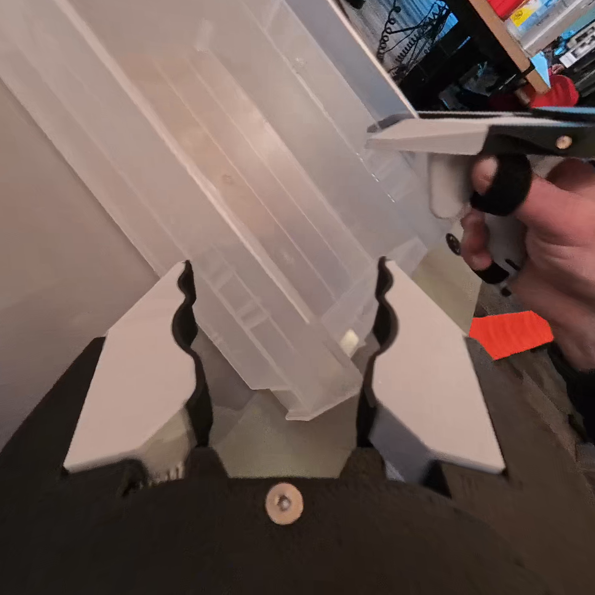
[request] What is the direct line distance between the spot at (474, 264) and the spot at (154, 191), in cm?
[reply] About 22.9 centimetres.
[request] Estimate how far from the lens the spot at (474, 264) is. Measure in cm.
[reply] About 24.3 centimetres.
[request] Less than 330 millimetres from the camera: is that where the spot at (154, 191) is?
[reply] Yes.
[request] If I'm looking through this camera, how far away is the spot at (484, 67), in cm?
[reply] About 251.9 centimetres.
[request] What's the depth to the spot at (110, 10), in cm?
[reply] About 20.9 centimetres.
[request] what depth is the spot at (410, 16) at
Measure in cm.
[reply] About 373.7 centimetres.
